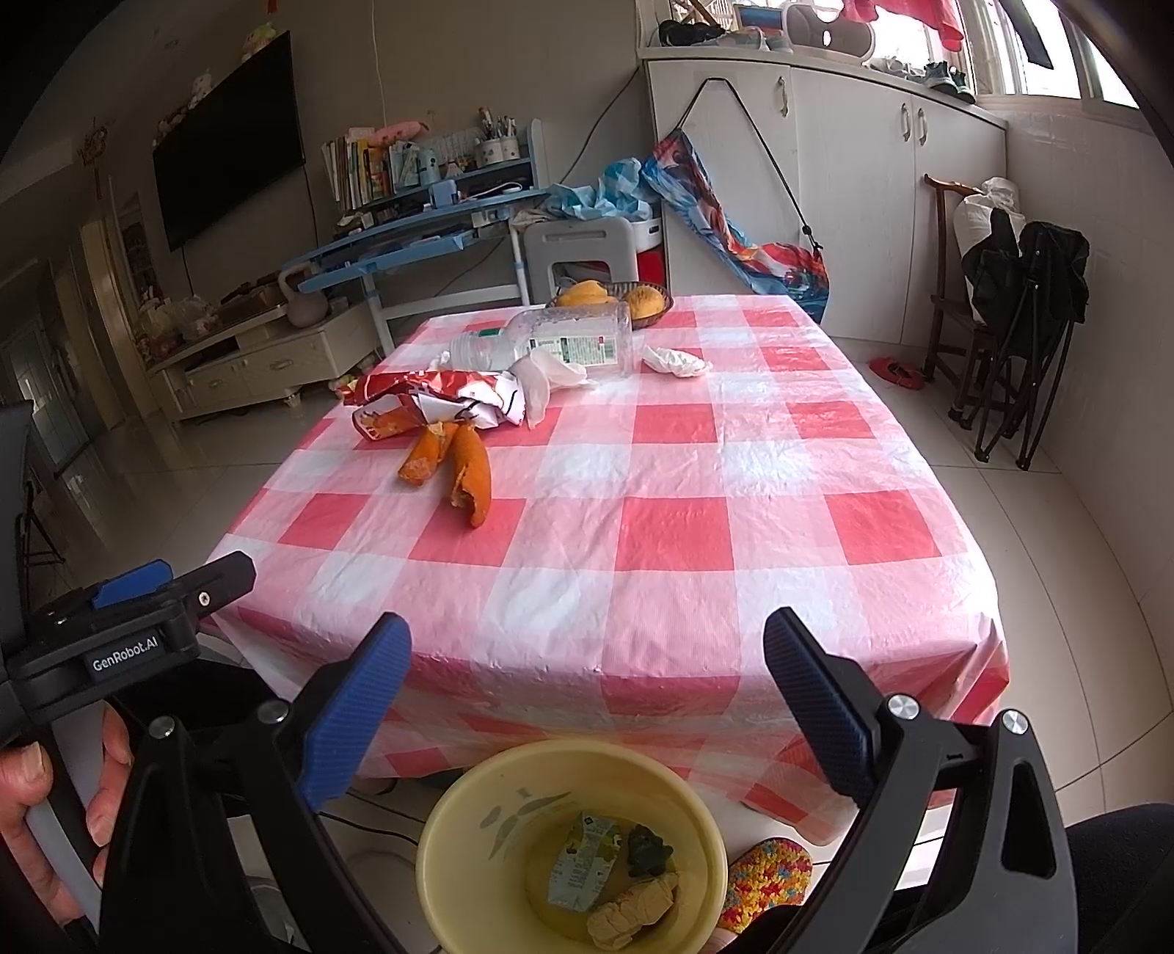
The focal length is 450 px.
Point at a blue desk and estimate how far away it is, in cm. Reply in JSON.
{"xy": [412, 243], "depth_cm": 96.9}
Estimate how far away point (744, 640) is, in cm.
16.5
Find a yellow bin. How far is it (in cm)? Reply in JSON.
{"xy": [470, 830], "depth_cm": 28.5}
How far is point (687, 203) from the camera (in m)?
0.989
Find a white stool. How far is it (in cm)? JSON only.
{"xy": [580, 250], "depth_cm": 112.7}
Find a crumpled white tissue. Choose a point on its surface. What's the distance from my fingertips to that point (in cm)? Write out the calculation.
Where the fingertips would meet: at (590, 617), depth ~ 12.9 cm
Crumpled white tissue: at (676, 362), depth ~ 34.5 cm
Forward = object depth - fingertip depth = 34.5 - 12.9 = 21.6 cm
Right of the fingertips ~ 7.0 cm
Down from the fingertips ~ -14.0 cm
Straight-line distance = sqrt(forward**2 + right**2 + down**2) = sqrt(21.6**2 + 7.0**2 + (-14.0)**2) = 26.7 cm
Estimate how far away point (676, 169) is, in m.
0.947
